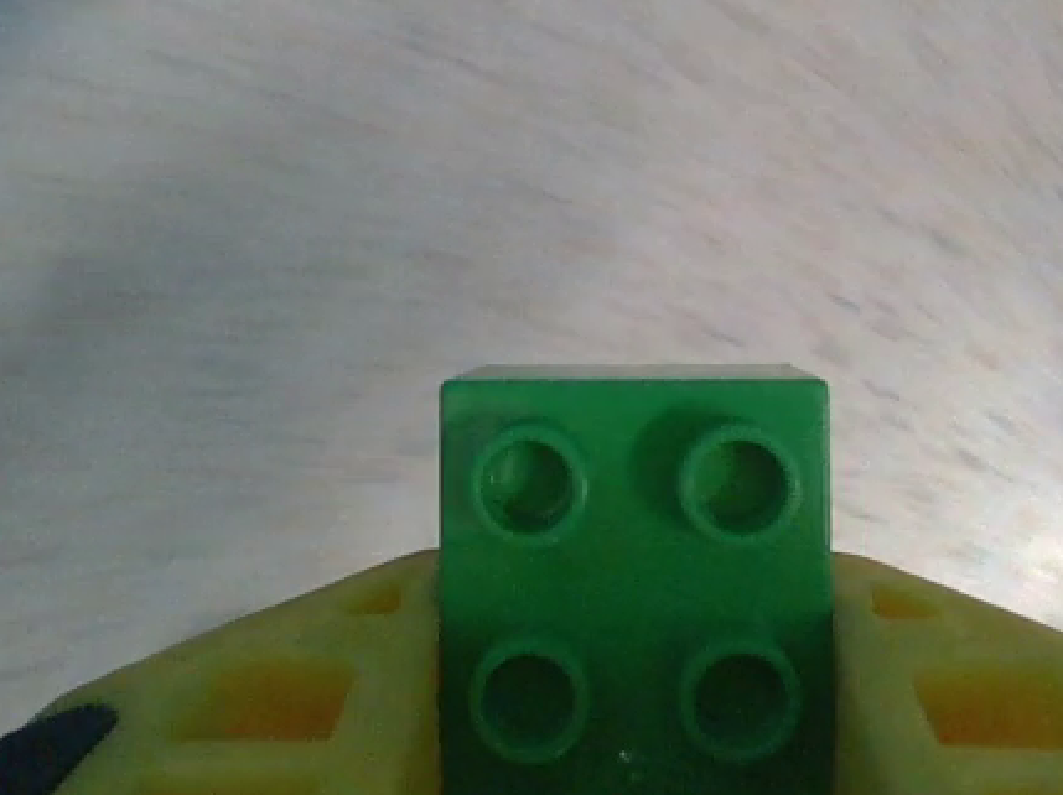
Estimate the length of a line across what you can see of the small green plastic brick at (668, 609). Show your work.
Actual size ~ 3.2 cm
Edge pixels: (439, 609), (831, 609)
Size in the image = 831 - 439 = 392 px
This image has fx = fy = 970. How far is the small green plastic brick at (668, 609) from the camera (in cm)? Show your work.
Distance = focal length * actual size / size in the image = 970 * 3.2 / 392 = 7.9 cm
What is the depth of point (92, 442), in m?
0.185
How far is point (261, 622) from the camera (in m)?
0.075
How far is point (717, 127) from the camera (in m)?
0.191
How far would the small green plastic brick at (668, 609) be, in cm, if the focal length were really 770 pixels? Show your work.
Distance = focal length * actual size / size in the image = 770 * 3.2 / 392 = 6.3 cm
